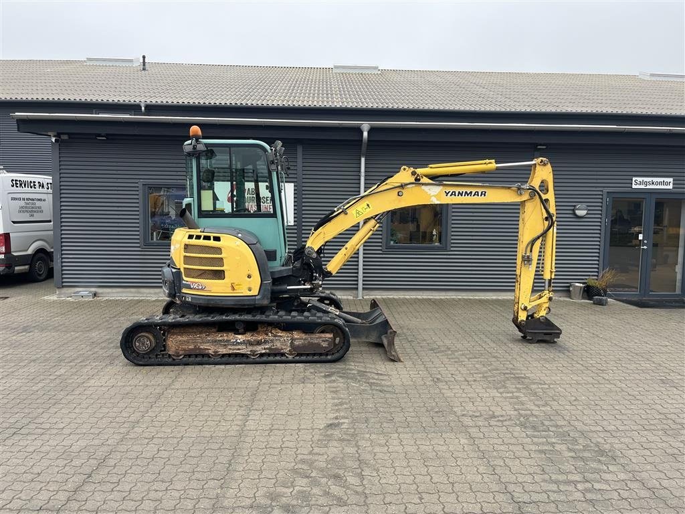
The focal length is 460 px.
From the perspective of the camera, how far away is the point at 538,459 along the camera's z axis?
371 centimetres

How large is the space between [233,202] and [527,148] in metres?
6.94

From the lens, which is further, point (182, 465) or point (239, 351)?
point (239, 351)

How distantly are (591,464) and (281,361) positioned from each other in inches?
139

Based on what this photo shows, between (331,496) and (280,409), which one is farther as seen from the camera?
(280,409)

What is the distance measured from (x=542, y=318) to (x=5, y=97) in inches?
610

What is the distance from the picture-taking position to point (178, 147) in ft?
31.9

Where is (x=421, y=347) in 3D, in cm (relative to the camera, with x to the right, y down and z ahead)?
(113, 131, 659)

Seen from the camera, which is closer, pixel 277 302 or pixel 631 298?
pixel 277 302

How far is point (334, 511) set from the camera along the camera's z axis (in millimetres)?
3041

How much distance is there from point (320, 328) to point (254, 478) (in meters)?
2.66

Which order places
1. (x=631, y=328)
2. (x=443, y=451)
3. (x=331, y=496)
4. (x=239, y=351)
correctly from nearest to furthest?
(x=331, y=496)
(x=443, y=451)
(x=239, y=351)
(x=631, y=328)

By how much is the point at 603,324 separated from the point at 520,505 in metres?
5.91

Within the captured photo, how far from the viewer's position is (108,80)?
1402 centimetres

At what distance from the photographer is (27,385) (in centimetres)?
512

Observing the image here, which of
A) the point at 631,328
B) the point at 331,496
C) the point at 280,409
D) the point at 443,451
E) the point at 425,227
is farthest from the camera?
the point at 425,227

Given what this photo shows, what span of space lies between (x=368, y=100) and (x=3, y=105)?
473 inches

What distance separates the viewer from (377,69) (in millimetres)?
17000

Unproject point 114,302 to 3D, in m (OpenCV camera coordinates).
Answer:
(-4.66, 0.93, 9.31)

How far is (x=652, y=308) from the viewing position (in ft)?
30.6

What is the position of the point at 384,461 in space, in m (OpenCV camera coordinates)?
(0.33, 1.63, 3.64)

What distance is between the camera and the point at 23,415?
4.41 meters

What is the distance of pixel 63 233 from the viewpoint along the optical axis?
32.0 ft
